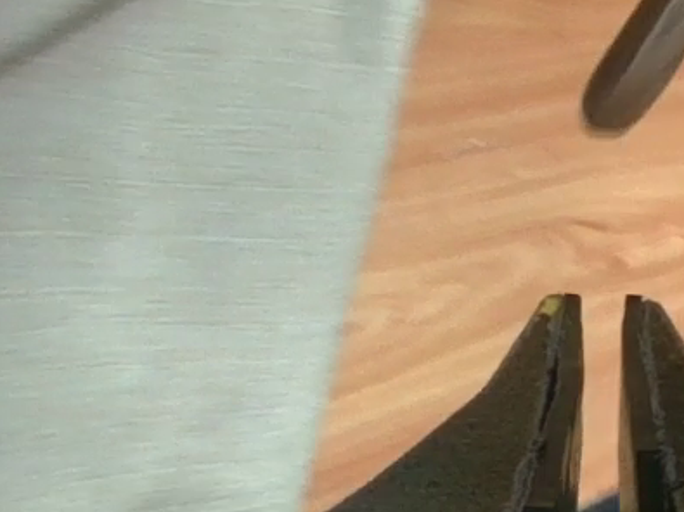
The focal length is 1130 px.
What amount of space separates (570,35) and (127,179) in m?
0.124

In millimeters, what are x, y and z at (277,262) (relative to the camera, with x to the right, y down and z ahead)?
(-11, 1, 232)

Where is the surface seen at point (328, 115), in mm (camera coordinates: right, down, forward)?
(-2, -28, 226)

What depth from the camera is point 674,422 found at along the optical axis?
0.096 meters

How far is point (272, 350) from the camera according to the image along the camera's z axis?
0.780 feet

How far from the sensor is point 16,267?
214 millimetres

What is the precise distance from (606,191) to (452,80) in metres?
0.063

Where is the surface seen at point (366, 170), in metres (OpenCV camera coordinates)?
(0.006, -0.018, 0.236)

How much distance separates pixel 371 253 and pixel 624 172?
3.19 inches

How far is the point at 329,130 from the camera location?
228 millimetres

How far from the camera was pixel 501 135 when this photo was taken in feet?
0.919

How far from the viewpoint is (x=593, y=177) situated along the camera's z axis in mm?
300

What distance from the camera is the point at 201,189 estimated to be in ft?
0.727

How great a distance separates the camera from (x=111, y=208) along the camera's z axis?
8.52 inches

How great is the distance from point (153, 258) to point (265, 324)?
0.027 metres

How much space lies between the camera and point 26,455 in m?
0.226
